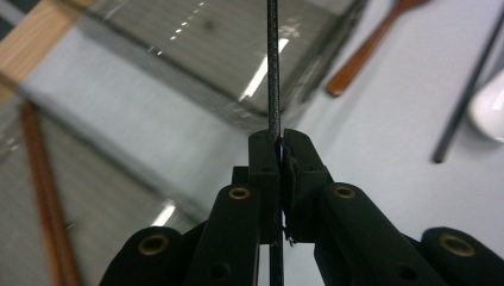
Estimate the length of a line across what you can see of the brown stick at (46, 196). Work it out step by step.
Actual size ~ 2.0 cm
Edges: (36, 199), (58, 193)
Size in pixels = sqrt((58 - 36)**2 + (199 - 193)**2) = 23 px
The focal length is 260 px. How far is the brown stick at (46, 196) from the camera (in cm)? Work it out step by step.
Depth = focal length * actual size / size in pixels = 260 * 2.0 / 23 = 22.6 cm
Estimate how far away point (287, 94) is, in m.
0.23
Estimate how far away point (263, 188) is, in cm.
7.4
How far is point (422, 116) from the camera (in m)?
0.21
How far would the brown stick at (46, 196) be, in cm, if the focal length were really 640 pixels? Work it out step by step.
Depth = focal length * actual size / size in pixels = 640 * 2.0 / 23 = 55.7 cm
